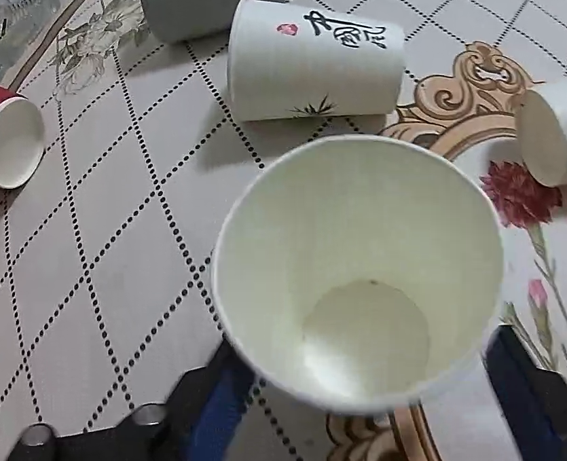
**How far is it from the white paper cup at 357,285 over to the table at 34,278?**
7.6 inches

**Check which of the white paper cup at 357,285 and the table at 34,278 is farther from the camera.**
The table

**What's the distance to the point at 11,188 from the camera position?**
10.0 inches

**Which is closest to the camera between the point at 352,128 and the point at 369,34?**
The point at 369,34

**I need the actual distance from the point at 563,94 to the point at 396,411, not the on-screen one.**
6.6 inches

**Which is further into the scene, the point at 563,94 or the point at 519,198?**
The point at 519,198

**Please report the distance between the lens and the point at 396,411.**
6.2 inches

